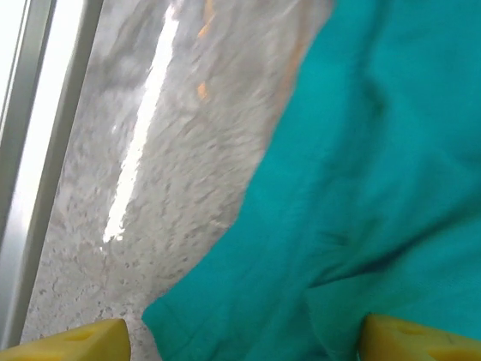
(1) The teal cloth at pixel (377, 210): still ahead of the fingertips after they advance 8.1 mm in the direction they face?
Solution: yep
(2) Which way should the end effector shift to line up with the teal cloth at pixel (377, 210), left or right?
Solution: right
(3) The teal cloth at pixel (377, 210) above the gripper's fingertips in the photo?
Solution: yep
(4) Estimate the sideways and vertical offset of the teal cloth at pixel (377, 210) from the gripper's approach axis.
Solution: right: 40 mm; up: 28 mm
